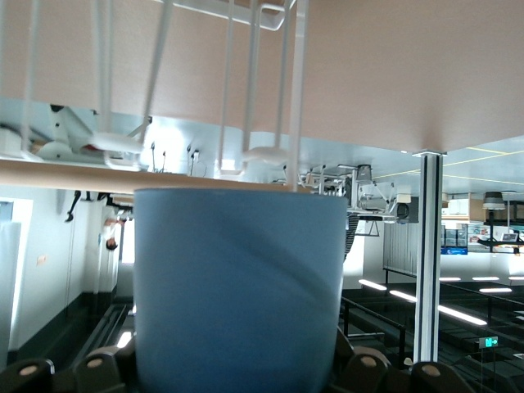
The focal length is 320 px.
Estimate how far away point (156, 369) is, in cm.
9.7
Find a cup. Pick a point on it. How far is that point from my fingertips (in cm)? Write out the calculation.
Where the fingertips would meet: pixel (244, 320), depth ≈ 16.4 cm
Cup: pixel (237, 286), depth ≈ 8.8 cm
Forward = object depth - fingertip depth = 8.8 - 16.4 = -7.6 cm
Right of the fingertips ≈ 0.3 cm
Down from the fingertips ≈ -3.8 cm
Distance = √(forward² + right² + down²) = √((-7.6)² + 0.3² + (-3.8)²) = 8.5 cm
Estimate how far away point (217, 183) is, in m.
0.207
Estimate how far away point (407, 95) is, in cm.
43.9
